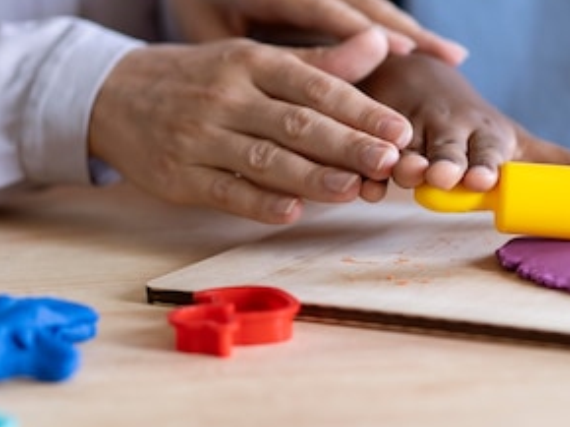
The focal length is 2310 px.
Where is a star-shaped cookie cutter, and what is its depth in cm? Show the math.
Position in the image: (234, 319)
Endpoints: (175, 329), (299, 305)
Size in pixels = √((299 − 175)² + (329 − 305)²) = 126 px
Actual size ≈ 5.3 cm
Distance = focal length × actual size / size in pixels = 2310 × 5.3 / 126 = 97.2 cm
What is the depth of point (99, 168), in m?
1.245
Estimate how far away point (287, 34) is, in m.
1.383
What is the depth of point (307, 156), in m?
1.150
